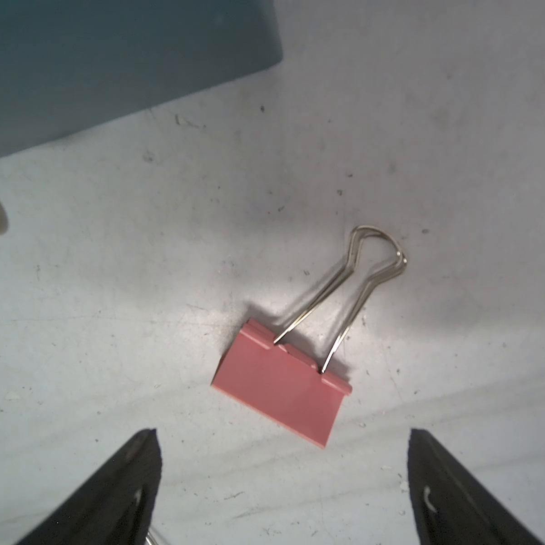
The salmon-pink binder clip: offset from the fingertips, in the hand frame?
left: 0.007 metres, then up: 0.002 metres, then forward: 0.027 metres
